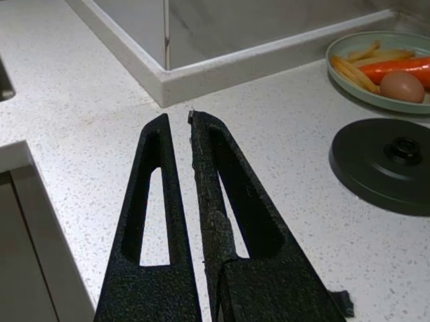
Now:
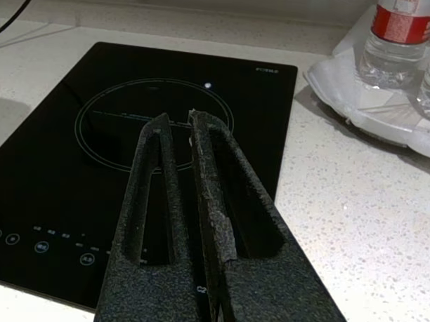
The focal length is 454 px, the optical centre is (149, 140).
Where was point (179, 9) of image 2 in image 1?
hidden
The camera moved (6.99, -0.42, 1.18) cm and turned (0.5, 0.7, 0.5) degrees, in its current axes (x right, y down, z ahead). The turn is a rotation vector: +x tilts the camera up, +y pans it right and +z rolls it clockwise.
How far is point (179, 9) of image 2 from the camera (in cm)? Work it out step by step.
Same point in image 1: hidden, so can't triangulate
Depth by eye ≈ 70.1 cm
